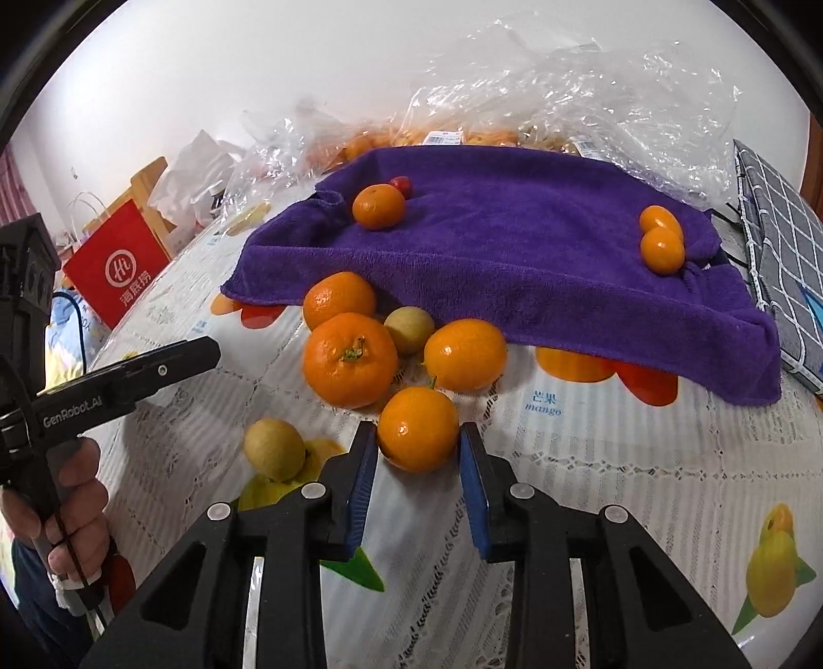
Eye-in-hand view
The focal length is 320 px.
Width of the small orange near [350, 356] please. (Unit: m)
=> Around 0.040 metres across.
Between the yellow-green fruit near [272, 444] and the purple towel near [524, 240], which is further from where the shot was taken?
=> The farther one is the purple towel.
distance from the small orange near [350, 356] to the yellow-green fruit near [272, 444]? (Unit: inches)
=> Roughly 2.0 inches.
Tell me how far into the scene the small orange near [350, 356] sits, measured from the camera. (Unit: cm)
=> Close to 12.4 centimetres.
